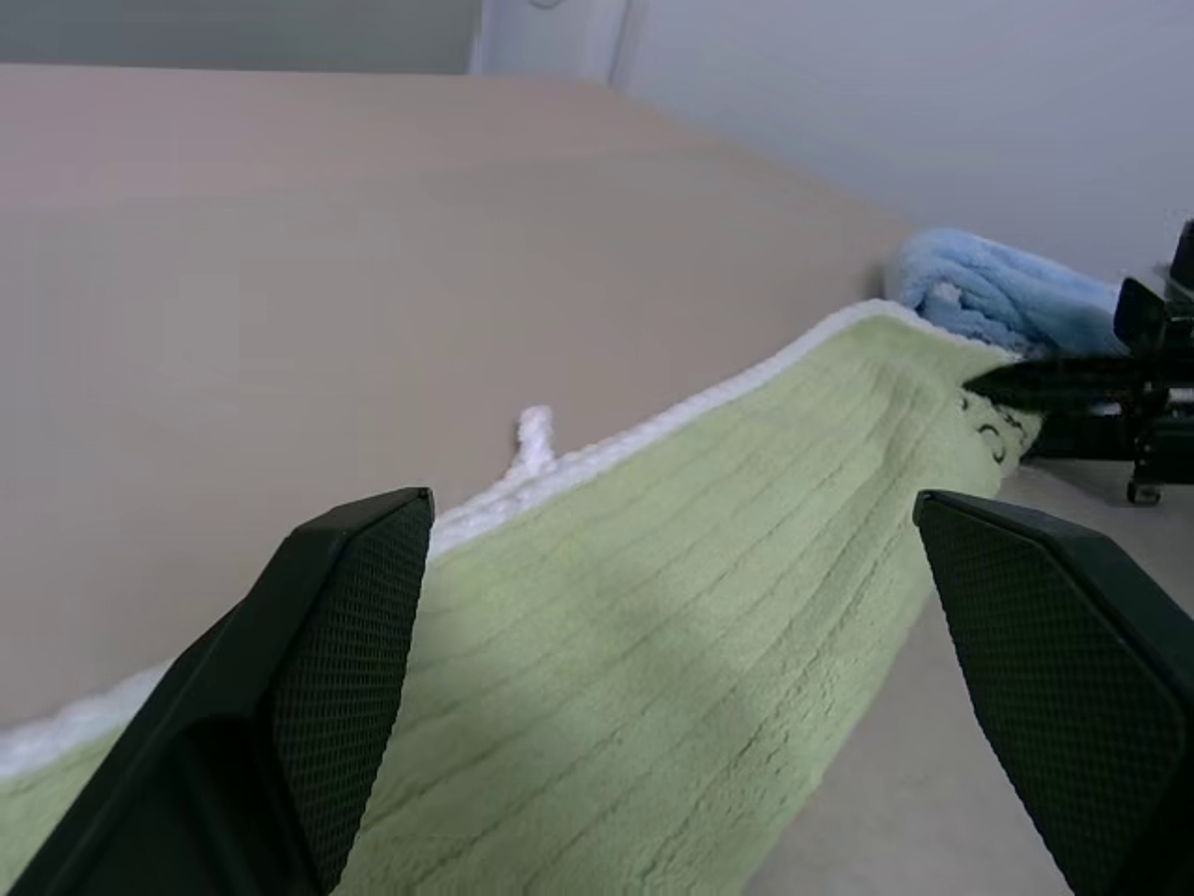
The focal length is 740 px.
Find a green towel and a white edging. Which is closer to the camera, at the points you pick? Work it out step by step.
Green towel: at (648, 661), depth ~ 17.1 cm
White edging: at (30, 745), depth ~ 12.7 cm
Compare the depths: 12.7 < 17.1
Closer to the camera: white edging
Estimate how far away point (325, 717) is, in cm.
6.7
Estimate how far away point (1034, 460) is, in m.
0.308
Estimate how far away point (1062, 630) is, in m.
0.071
